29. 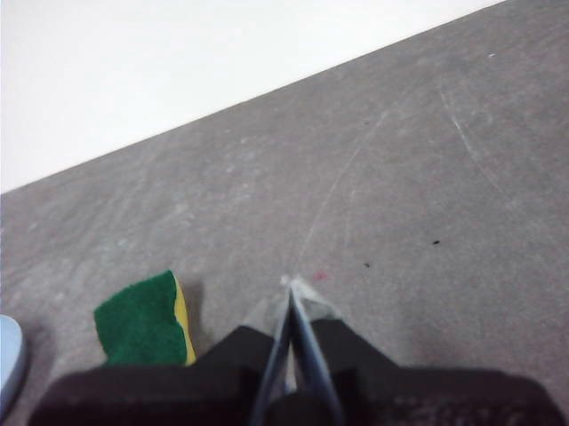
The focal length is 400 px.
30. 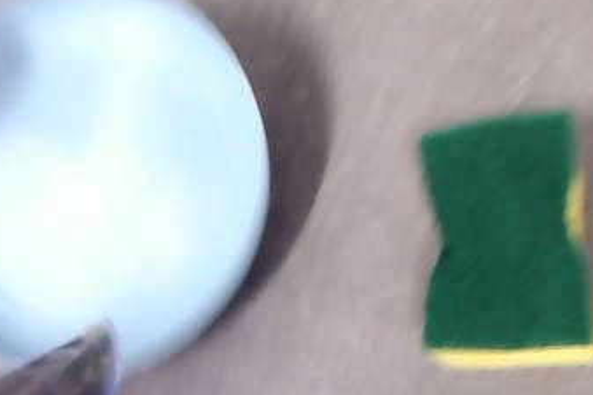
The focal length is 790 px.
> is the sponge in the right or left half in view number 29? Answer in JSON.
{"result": "left"}
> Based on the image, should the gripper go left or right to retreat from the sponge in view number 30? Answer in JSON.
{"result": "left"}
